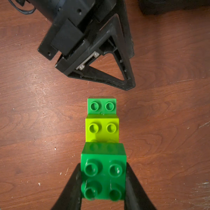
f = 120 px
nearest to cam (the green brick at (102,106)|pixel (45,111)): green brick at (102,106)
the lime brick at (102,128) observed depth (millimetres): 97
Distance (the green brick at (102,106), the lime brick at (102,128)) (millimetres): 20
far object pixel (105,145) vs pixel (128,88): pixel (128,88)
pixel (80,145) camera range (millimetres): 273
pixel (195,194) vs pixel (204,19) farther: pixel (195,194)
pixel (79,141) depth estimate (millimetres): 272
